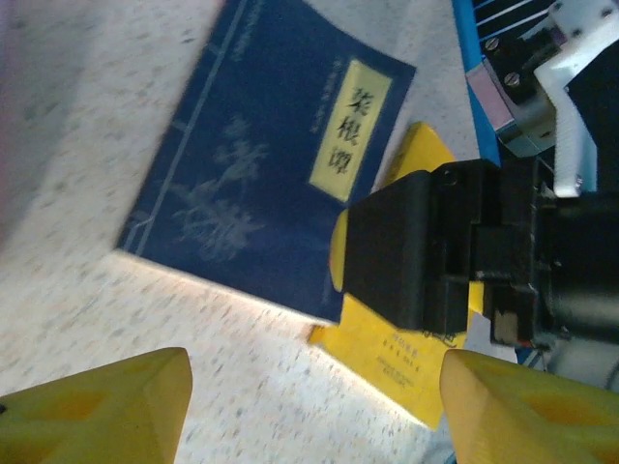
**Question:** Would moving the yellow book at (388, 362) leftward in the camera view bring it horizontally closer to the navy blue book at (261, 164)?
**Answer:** yes

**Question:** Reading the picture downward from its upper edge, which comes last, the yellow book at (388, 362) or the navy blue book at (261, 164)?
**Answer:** the yellow book

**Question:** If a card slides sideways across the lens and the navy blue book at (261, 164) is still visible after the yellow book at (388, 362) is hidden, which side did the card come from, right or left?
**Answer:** right

